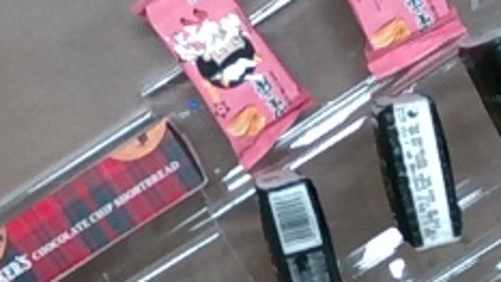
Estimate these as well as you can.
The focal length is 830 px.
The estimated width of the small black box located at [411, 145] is 0.034 m.
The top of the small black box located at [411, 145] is 0.145 m above the table.
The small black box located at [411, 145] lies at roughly 0.404 m from the camera.
